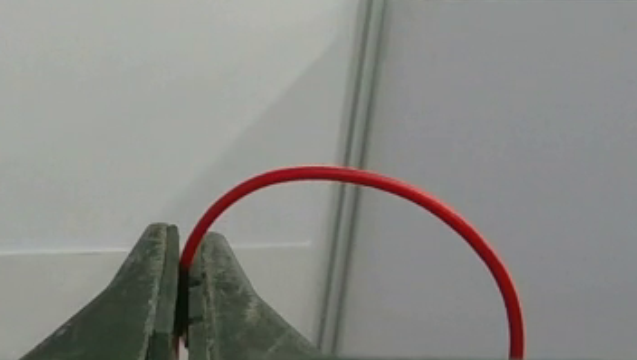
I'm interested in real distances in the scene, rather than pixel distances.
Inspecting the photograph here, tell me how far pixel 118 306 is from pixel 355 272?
1.051 meters

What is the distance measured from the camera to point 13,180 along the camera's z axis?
2.489 feet

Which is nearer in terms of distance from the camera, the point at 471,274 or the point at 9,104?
the point at 9,104

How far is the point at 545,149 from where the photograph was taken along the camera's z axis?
3.176 ft

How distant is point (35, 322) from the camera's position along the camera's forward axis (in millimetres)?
805

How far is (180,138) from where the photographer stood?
2.988ft

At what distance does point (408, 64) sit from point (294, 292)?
35.1 cm

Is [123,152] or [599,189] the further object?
[599,189]

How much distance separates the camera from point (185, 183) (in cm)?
92.9

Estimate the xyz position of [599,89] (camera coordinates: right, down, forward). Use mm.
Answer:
(309, -102, 930)

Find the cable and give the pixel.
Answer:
(433,205)

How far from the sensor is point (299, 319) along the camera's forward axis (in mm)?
1122

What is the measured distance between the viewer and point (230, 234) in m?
1.007

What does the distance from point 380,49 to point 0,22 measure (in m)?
0.562

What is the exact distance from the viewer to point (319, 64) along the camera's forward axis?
106.3 cm

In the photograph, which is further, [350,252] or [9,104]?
[350,252]

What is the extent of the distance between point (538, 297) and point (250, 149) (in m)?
0.383

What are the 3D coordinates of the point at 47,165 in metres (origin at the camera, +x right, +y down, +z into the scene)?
(-0.283, -0.015, 0.785)
